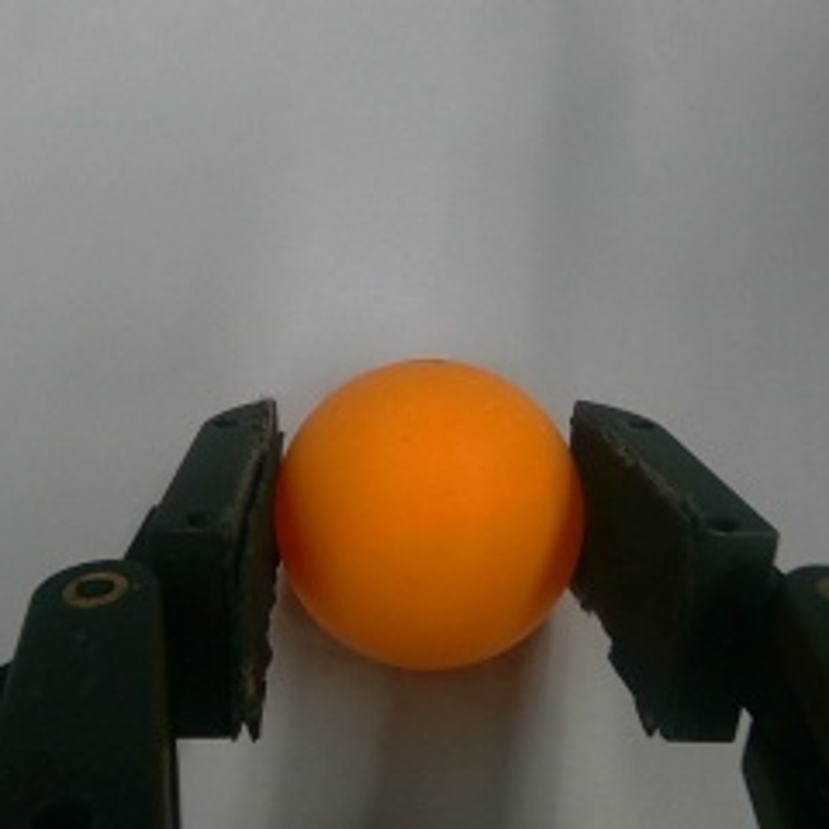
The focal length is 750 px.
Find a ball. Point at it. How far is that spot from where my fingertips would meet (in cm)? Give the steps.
Where the fingertips would meet: pixel (423, 463), depth ≈ 11.4 cm
Ball: pixel (430, 512), depth ≈ 7.3 cm
Forward = object depth - fingertip depth = 7.3 - 11.4 = -4.1 cm
Right of the fingertips ≈ -0.3 cm
Down from the fingertips ≈ 0.2 cm
Distance = √(forward² + right² + down²) = √((-4.1)² + (-0.3)² + 0.2²) = 4.1 cm
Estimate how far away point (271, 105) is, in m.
0.151
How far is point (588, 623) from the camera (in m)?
0.115
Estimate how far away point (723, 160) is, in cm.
14.6
